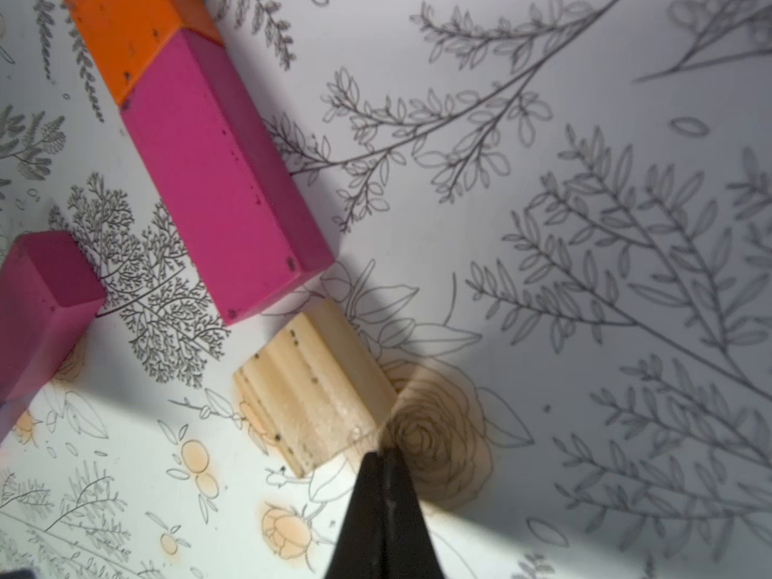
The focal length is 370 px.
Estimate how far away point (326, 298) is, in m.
0.09
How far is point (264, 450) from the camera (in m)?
0.11
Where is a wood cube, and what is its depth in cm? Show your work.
Position in the image: (313, 384)
Opposite edges: (277, 334), (354, 445)
Span in the image = √((354 - 277)² + (445 - 334)²) = 135 px
True span ≈ 3.0 cm
Depth = focal length · true span / span in the image = 370 · 3.0 / 135 = 8.2 cm
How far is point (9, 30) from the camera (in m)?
0.13
